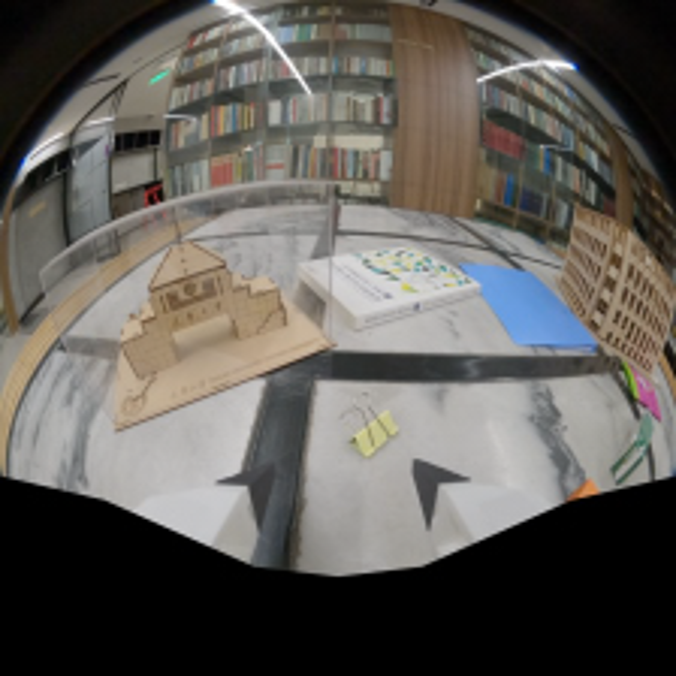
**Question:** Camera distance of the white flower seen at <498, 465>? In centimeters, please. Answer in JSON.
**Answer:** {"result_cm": null}

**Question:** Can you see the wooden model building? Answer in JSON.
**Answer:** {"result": true}

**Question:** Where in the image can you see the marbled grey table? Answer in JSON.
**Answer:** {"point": [137, 439]}

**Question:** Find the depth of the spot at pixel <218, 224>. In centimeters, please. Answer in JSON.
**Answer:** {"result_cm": 24.5}

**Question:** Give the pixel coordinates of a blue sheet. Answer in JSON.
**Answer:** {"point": [529, 306]}

